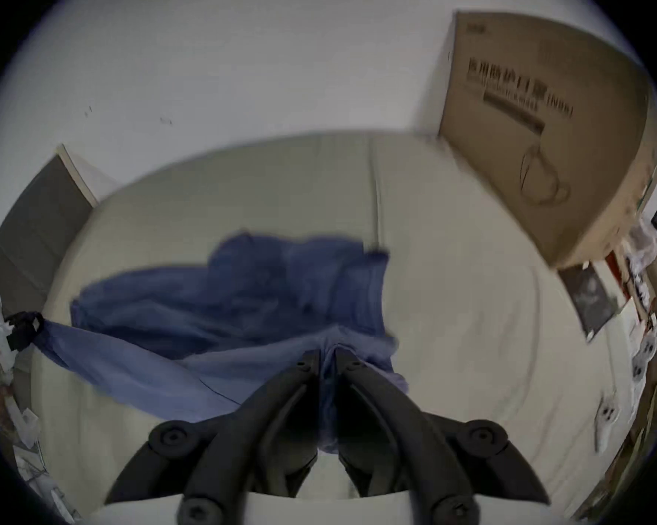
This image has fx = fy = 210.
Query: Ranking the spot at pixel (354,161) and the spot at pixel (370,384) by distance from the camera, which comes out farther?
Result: The spot at pixel (354,161).
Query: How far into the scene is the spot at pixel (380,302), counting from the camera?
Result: Approx. 22.4 centimeters.
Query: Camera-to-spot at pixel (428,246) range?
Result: Approx. 27.7 centimeters.
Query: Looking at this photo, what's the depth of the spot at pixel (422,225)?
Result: Approx. 30.0 centimeters.
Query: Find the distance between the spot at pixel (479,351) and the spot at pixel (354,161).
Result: Approx. 40.5 centimeters.
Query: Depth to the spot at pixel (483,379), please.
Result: Approx. 16.9 centimeters.
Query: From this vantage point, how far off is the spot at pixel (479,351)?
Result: Approx. 18.8 centimeters.
